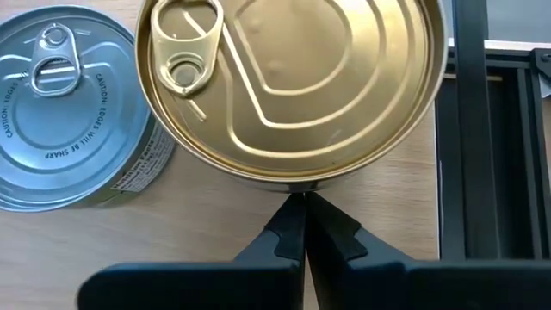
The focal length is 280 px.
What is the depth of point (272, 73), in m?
0.088
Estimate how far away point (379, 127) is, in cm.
8.3
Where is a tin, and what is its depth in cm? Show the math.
Pixel: (291, 83)
Edge pixels: (145, 96), (435, 96)
Size in pixels = 435 - 145 = 290 px
Physical size: about 8.8 cm
Depth = focal length * physical size / size in pixels = 280 * 8.8 / 290 = 8.5 cm
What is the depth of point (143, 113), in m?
0.120
